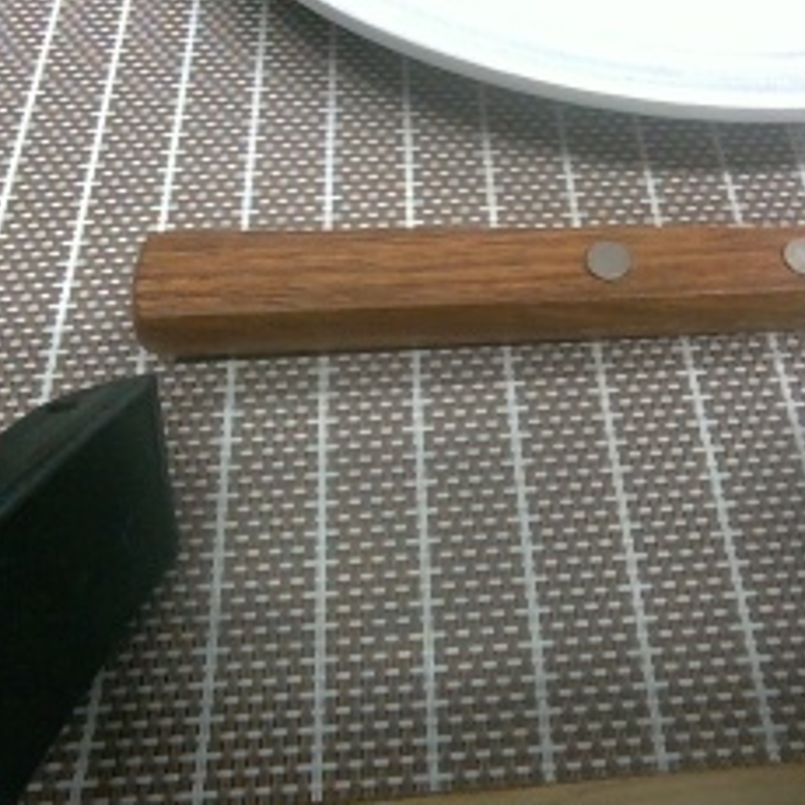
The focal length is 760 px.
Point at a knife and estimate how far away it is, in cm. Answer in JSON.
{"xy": [246, 292], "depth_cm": 9.7}
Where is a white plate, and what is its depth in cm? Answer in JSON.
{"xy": [726, 43], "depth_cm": 13.0}
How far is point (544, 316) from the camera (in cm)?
10.0
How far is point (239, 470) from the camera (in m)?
0.099
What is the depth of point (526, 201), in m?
0.119
